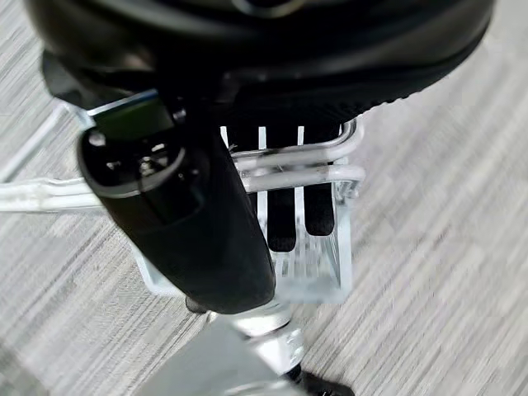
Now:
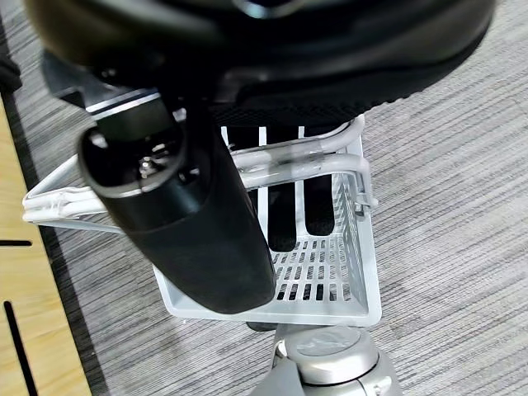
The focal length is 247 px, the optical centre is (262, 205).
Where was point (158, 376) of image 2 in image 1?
out of view
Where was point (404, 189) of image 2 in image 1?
hidden
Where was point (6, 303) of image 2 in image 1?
out of view
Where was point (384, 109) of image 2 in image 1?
hidden
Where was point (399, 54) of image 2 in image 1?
on the gripper
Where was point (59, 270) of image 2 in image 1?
out of view
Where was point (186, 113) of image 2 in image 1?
on the gripper
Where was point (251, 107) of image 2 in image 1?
on the gripper
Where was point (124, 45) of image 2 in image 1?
on the gripper
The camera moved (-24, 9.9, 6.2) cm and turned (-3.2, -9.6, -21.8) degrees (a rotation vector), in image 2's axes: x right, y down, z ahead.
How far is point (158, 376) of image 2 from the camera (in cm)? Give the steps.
Match in image 1: out of view, so can't triangulate
Depth ≈ 58.4 cm
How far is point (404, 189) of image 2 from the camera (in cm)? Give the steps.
Match in image 1: hidden, so can't triangulate
Depth ≈ 54.6 cm
